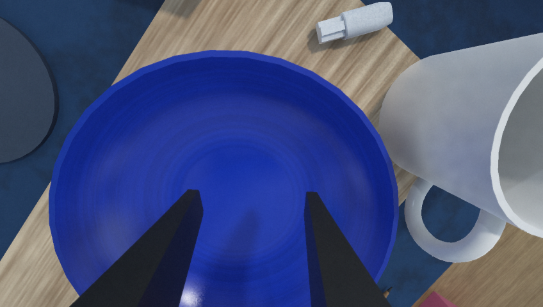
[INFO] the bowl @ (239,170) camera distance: 17 cm
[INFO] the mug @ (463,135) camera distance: 11 cm
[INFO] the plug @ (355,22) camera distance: 15 cm
